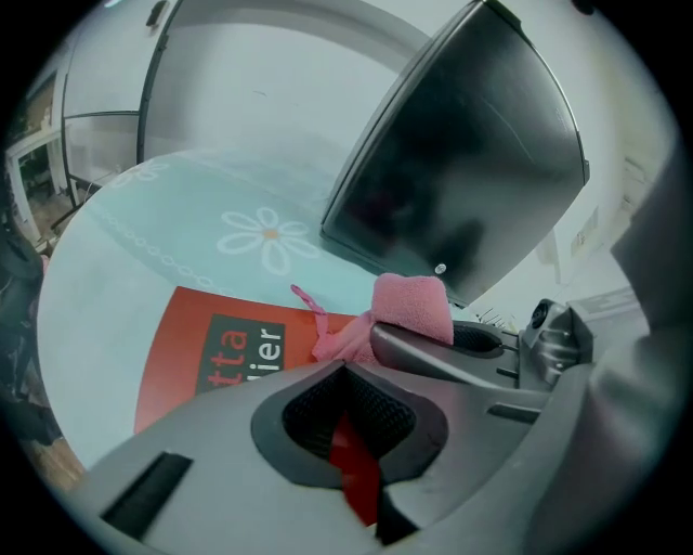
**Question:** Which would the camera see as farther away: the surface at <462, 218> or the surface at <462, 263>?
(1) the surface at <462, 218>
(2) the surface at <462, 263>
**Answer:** 2

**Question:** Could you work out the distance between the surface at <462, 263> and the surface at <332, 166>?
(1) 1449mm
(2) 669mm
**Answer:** 2

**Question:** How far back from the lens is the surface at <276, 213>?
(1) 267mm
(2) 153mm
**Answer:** 1

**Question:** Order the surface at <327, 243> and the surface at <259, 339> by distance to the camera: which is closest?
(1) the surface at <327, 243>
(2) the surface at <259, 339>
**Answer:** 2

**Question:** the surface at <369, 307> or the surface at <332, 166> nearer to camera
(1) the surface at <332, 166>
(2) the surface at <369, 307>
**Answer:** 2

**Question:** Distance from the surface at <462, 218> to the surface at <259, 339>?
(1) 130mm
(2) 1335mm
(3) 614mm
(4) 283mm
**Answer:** 4

